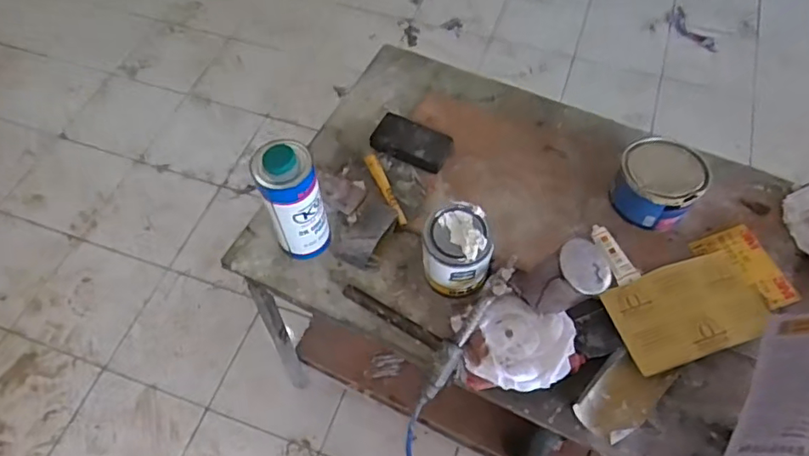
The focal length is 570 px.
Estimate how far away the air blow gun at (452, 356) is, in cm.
78.4
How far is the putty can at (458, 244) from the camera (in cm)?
83.4
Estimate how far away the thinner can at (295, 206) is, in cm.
84.9
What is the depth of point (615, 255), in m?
0.89
